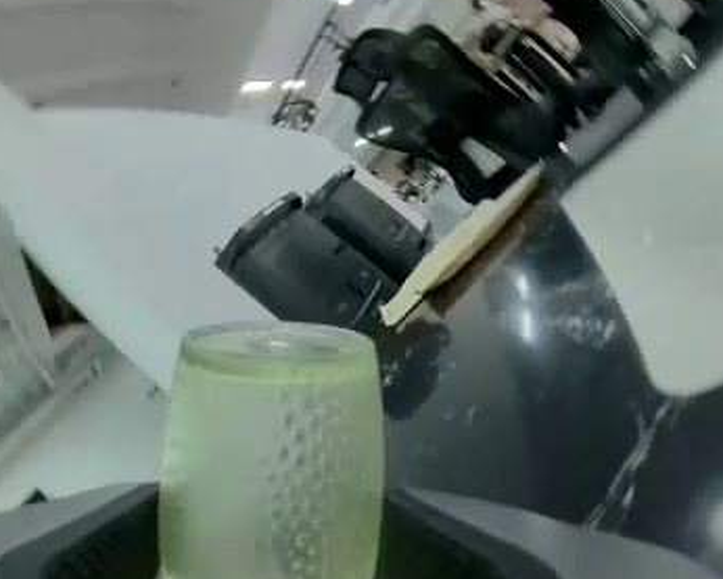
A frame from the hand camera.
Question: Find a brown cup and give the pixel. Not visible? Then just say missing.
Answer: missing

